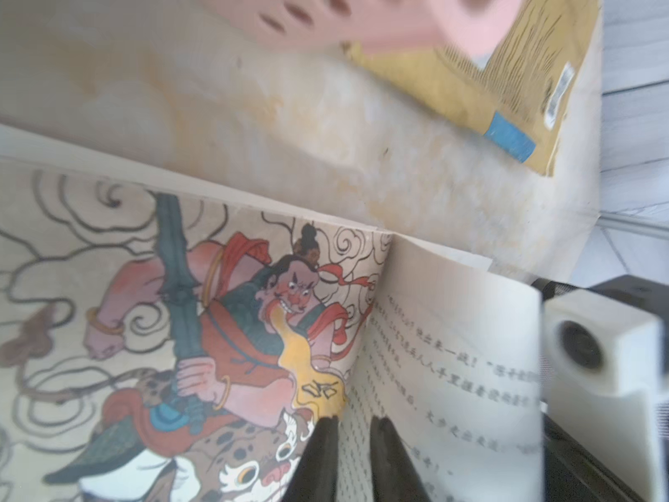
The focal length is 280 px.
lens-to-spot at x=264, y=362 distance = 146 mm
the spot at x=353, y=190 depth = 153 mm
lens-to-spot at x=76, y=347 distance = 94 mm
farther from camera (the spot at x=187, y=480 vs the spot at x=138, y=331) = The spot at x=187, y=480
